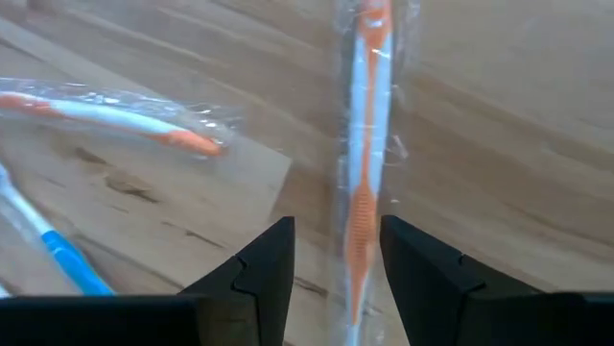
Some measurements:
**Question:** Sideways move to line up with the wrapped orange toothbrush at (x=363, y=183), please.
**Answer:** right: 0.9 centimetres

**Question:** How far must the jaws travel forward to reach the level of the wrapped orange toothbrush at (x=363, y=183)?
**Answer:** 1.7 centimetres

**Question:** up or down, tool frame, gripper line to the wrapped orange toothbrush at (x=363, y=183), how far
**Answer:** up: 0.9 centimetres

